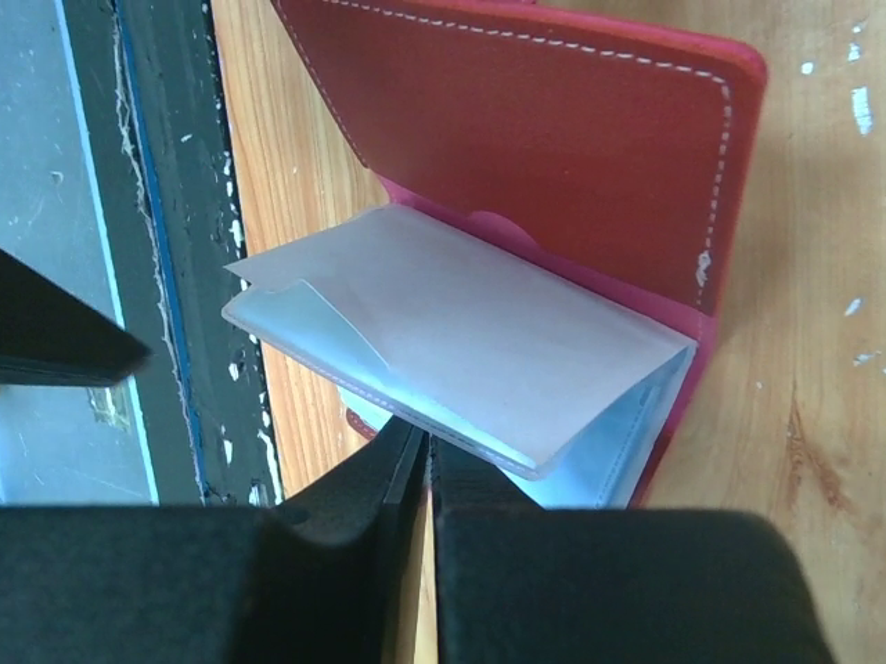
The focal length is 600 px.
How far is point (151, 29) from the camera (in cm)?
25.5
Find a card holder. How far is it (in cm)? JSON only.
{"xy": [443, 328], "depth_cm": 12.8}
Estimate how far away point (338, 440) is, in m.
0.232
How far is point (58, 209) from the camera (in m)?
0.350
